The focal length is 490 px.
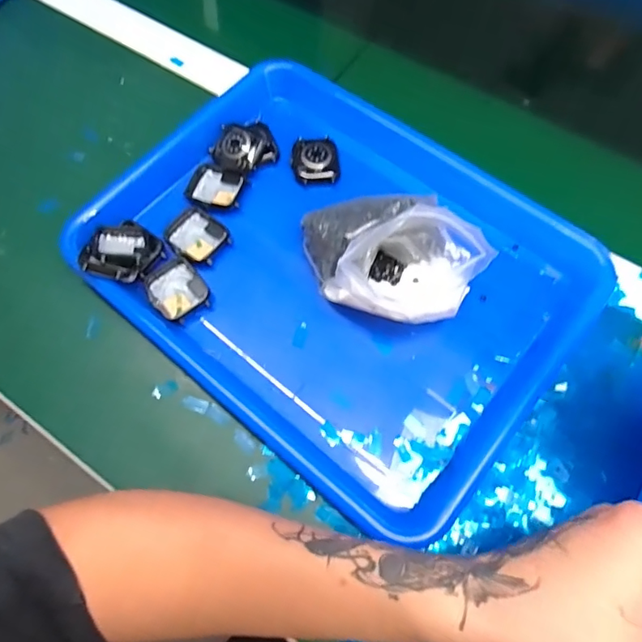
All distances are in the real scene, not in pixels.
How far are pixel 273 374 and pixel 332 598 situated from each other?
0.153m

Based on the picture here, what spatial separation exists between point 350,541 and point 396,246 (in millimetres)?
199

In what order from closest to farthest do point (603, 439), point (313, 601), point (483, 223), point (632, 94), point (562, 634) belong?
point (562, 634), point (313, 601), point (603, 439), point (483, 223), point (632, 94)

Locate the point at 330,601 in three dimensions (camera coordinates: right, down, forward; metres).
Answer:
(0.004, 0.126, 0.221)

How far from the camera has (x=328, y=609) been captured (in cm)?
22.2

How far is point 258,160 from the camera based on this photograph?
1.298 feet

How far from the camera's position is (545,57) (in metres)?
0.945

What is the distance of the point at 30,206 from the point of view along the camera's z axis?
0.405 m

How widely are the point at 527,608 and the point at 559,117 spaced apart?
39.61 inches

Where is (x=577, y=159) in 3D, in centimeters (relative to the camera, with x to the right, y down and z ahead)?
(25.3, -15.9, 48.7)

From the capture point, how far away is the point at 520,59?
0.976 metres

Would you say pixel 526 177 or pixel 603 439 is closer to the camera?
pixel 603 439

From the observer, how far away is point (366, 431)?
1.062 feet

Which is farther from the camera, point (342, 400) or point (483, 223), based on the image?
point (483, 223)

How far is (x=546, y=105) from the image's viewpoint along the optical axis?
978 mm

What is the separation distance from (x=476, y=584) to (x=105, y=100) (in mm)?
474

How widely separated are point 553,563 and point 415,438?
12.7 cm

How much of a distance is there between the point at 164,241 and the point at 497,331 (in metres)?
0.252

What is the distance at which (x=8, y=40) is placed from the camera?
1.553ft

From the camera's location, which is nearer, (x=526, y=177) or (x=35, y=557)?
(x=35, y=557)

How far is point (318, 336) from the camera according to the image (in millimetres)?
350

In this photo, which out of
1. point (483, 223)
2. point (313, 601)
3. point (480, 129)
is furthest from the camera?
point (480, 129)

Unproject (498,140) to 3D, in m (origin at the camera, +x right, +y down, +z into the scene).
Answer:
(0.182, -0.185, 0.506)
